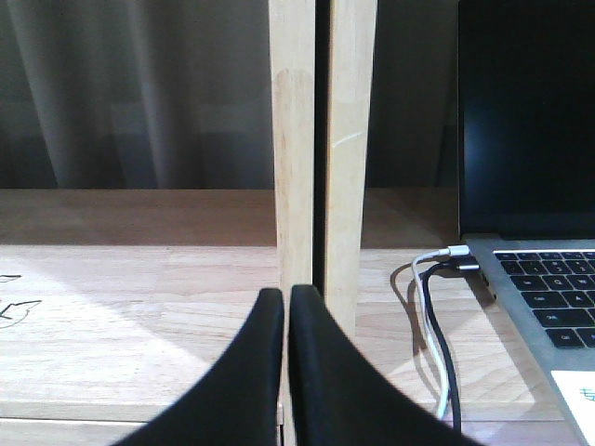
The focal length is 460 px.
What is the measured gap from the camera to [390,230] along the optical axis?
459 mm

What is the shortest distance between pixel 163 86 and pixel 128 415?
0.41 meters

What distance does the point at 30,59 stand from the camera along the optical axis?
549 millimetres

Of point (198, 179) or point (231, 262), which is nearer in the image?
point (231, 262)

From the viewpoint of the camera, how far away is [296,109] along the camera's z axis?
0.644 ft

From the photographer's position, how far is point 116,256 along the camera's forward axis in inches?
16.72

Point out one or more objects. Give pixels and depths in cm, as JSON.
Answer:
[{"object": "pale upright post", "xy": [347, 143], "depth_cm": 20.6}]

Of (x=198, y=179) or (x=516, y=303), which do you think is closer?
(x=516, y=303)

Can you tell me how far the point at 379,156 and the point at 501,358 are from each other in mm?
342

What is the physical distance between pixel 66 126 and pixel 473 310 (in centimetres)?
52.6

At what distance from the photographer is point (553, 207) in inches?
16.51

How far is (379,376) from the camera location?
79 millimetres

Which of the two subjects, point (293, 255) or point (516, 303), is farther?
point (516, 303)

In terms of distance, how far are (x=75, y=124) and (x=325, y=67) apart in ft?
1.66

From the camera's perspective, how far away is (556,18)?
399 millimetres

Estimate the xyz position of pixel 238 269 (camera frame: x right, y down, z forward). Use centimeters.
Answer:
(-4.3, 5.7, 40.4)

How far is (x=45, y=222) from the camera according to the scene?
0.48 meters

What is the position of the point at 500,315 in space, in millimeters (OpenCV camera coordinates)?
(160, 83, 348)
